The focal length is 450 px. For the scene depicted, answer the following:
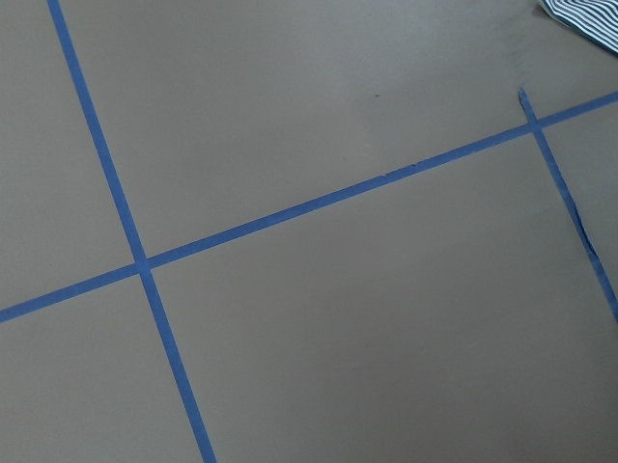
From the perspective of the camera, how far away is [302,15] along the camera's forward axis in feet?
1.45

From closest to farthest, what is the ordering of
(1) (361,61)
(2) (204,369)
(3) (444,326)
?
1. (2) (204,369)
2. (3) (444,326)
3. (1) (361,61)

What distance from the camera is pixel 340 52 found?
1.444ft

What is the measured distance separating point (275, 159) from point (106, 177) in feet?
0.50

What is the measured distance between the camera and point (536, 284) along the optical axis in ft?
1.41

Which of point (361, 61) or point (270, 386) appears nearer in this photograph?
point (270, 386)

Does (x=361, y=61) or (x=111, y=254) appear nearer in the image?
(x=111, y=254)

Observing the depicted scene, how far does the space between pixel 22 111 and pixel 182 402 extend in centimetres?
29.4

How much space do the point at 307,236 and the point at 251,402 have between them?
15.3 centimetres

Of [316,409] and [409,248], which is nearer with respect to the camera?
[316,409]

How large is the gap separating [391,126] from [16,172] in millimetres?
342

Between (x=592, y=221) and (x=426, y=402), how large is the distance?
24.4 centimetres

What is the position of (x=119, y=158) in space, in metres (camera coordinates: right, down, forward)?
(-0.171, -0.068, 0.403)

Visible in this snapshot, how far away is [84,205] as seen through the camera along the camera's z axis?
394 millimetres

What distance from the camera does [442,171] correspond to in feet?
1.43

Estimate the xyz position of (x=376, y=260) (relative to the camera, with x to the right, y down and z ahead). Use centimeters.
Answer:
(6.2, 2.5, 41.6)

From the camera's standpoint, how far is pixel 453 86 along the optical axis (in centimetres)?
44.8

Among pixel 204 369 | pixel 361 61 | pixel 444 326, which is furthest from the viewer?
pixel 361 61

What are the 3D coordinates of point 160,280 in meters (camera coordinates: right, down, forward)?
(-0.130, 0.040, 0.393)

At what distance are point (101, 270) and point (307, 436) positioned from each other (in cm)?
22.9

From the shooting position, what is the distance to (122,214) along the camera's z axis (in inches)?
15.63

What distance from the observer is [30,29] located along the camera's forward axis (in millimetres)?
410

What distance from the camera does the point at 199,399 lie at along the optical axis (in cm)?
38.4
